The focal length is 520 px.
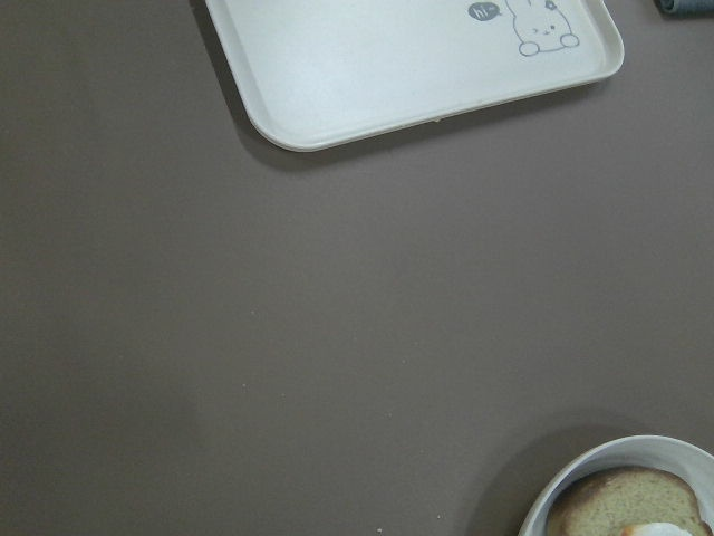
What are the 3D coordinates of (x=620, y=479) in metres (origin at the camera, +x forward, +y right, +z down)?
(0.305, 0.155, 0.123)

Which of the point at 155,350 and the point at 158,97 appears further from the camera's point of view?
the point at 158,97

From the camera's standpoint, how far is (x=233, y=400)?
0.279 metres

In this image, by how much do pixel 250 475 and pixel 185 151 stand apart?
0.186 m

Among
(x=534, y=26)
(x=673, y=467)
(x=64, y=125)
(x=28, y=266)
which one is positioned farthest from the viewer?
(x=534, y=26)

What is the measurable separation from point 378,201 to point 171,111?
0.136 m

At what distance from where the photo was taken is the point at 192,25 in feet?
1.069

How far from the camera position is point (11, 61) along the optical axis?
29.1cm

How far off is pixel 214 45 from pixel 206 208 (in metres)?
0.109

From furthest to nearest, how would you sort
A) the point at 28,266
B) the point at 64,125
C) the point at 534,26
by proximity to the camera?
the point at 534,26 > the point at 64,125 > the point at 28,266

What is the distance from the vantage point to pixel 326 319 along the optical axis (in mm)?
303

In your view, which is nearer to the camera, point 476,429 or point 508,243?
point 476,429

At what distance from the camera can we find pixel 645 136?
407 millimetres

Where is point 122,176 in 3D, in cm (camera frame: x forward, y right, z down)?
(29.2, -13.2, -5.3)

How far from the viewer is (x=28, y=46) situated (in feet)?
0.969

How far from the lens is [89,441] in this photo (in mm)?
256

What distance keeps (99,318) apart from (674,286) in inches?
15.02

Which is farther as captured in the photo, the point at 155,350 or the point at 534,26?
the point at 534,26

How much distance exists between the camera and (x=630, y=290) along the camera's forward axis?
0.367 metres

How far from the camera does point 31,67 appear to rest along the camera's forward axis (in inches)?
11.53

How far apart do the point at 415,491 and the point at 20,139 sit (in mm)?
292

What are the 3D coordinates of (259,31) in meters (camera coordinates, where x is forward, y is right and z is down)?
(0.336, -0.064, -0.155)

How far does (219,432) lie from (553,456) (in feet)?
0.662
